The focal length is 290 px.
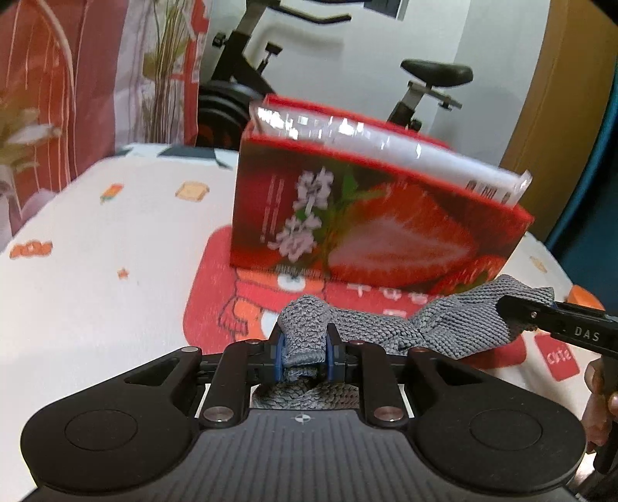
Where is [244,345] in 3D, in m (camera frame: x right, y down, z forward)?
(-0.021, 0.030, 0.099)

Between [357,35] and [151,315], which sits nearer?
[151,315]

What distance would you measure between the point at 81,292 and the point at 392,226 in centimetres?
28.2

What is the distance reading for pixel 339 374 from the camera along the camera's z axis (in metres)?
0.10

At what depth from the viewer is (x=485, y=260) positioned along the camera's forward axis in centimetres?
27.1

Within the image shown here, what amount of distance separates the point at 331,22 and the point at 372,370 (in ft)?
3.76

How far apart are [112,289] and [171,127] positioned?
0.55 m

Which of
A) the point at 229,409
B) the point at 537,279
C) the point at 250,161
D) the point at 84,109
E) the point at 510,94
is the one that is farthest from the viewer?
the point at 510,94

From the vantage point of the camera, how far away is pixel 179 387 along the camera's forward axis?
7.0cm

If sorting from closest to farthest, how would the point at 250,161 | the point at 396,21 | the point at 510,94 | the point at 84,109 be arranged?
1. the point at 250,161
2. the point at 84,109
3. the point at 510,94
4. the point at 396,21

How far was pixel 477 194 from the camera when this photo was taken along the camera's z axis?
0.733 feet

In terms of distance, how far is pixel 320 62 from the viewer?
3.103 ft

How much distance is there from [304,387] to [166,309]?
14.2 centimetres

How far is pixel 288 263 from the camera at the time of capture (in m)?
0.27

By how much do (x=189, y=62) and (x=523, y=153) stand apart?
89.9 cm

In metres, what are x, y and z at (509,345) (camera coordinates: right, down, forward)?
(0.243, 0.100, 0.266)

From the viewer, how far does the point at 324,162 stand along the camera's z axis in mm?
205

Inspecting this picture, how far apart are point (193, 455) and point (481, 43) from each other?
1270 millimetres

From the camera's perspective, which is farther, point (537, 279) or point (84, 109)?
point (537, 279)

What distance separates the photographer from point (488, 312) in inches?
7.61

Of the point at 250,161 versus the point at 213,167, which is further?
the point at 213,167

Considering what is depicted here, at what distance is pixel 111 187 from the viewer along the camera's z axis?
32.9 cm

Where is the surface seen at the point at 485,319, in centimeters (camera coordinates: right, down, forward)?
(14.1, 4.6, 18.9)
